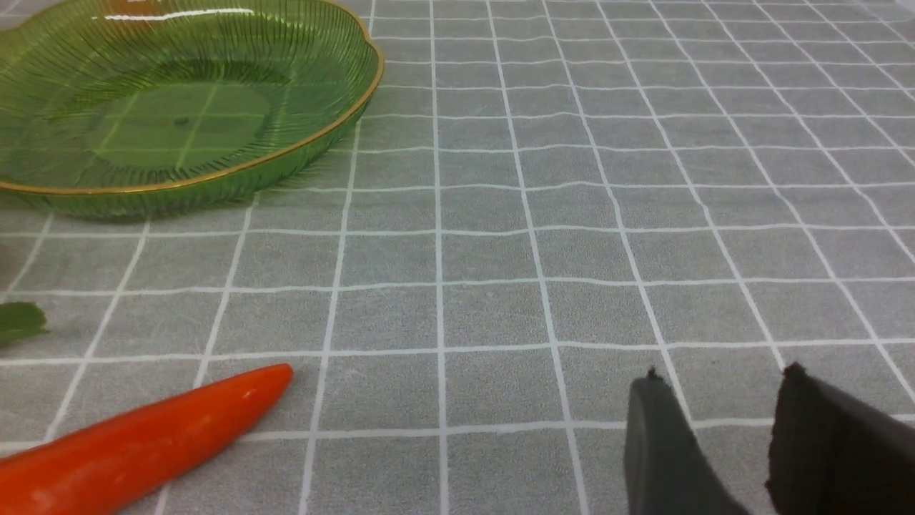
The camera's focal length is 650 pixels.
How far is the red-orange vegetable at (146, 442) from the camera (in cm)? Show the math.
Real size ≈ 2.6 cm
Endpoints: (134, 410), (162, 483)
Size in the image = √((162 - 134)² + (483 - 410)²) = 78 px
Distance from the camera = focal length × real size / size in the image = 650 × 2.6 / 78 = 21.7 cm
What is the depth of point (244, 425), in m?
0.234
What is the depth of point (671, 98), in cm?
43.3
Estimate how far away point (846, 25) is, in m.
0.525
